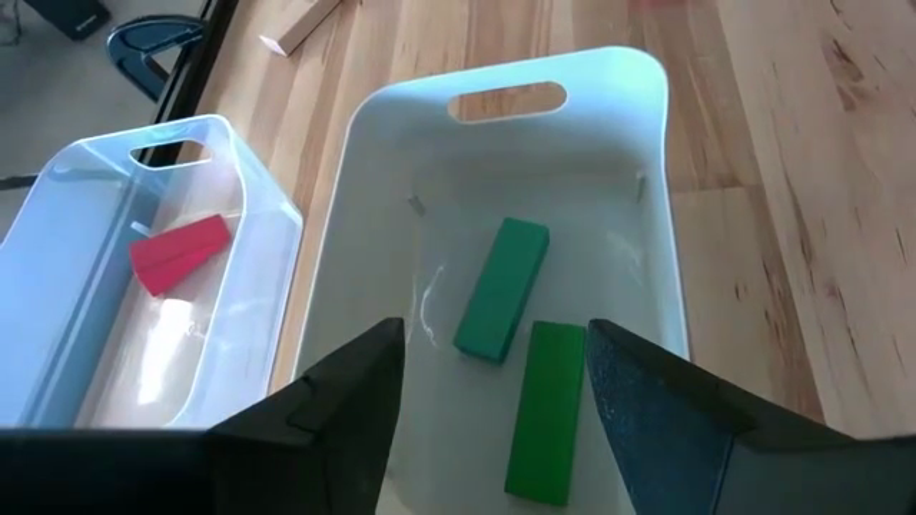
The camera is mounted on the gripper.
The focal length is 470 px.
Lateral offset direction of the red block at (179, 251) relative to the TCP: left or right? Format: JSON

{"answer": "left"}

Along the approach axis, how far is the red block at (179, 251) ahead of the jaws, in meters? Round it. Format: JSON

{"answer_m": 0.20}

